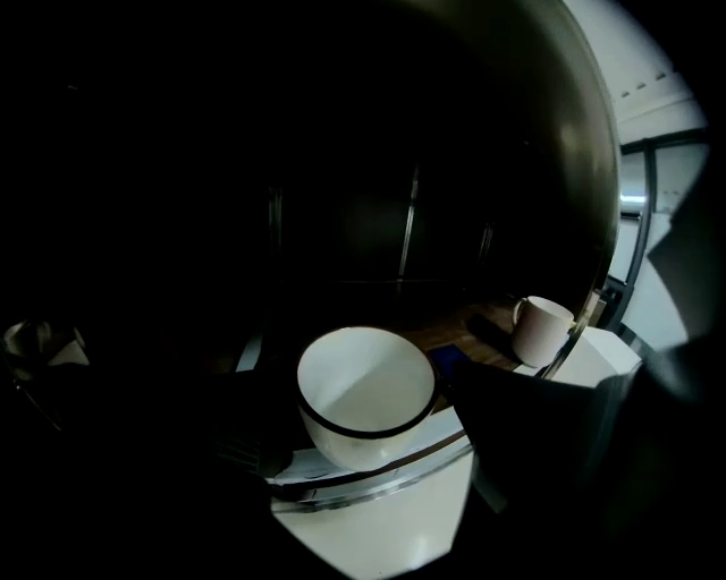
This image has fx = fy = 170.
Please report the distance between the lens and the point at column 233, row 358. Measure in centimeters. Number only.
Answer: 17.0
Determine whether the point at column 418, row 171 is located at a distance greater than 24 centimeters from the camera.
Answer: yes
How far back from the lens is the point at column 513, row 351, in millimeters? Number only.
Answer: 225
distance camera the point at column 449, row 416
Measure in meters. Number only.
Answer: 0.140
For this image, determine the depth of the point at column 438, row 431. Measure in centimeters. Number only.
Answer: 13.1
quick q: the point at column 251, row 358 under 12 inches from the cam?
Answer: yes
